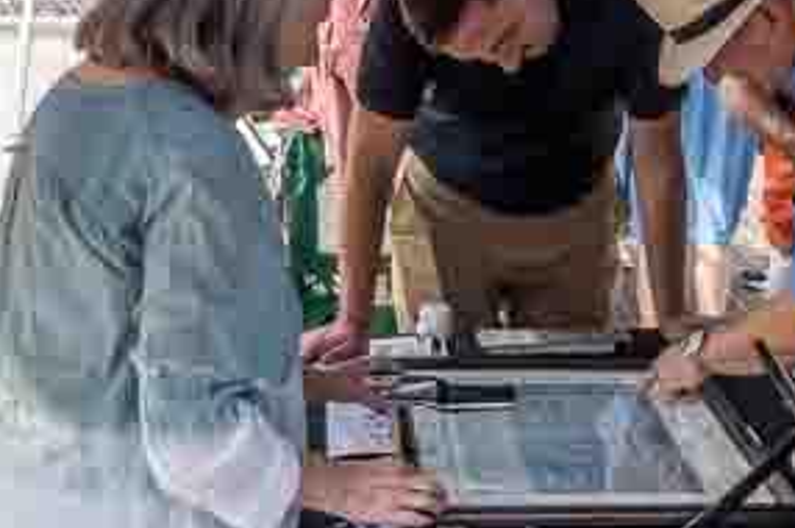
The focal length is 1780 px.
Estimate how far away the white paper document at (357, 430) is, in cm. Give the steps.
Edges: (323, 431), (399, 431)
Physical size ≈ 10.7 cm
Size in pixels = 399 - 323 = 76 px
Depth = focal length × physical size / size in pixels = 1780 × 10.7 / 76 = 250.6 cm
